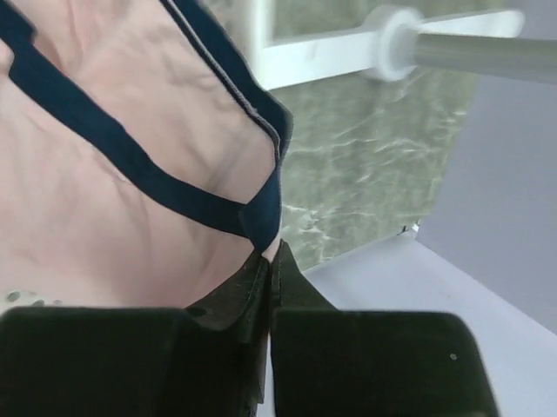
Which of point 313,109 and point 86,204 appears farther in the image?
point 313,109

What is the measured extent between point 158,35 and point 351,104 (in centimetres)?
18.9

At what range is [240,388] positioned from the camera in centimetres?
6.5

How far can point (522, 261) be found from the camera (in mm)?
439

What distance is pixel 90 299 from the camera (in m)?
0.206

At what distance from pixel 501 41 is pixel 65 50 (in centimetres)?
26.2

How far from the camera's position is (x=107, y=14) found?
0.176 m

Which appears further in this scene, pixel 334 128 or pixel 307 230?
pixel 307 230

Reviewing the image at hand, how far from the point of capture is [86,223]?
19.9 centimetres

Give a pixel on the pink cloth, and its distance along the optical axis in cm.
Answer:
(97,200), 20.0 cm

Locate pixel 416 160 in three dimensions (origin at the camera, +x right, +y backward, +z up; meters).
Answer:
(0.167, -0.434, 0.059)

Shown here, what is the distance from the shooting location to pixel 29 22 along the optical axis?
163mm

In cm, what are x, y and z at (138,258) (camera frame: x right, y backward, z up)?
(-9.0, -21.0, -3.2)

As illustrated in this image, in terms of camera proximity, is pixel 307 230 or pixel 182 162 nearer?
pixel 182 162

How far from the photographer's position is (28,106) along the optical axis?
0.175 meters

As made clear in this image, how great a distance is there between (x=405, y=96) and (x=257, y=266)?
31.4 cm

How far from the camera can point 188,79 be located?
19.9 centimetres

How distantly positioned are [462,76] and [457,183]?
0.502 feet
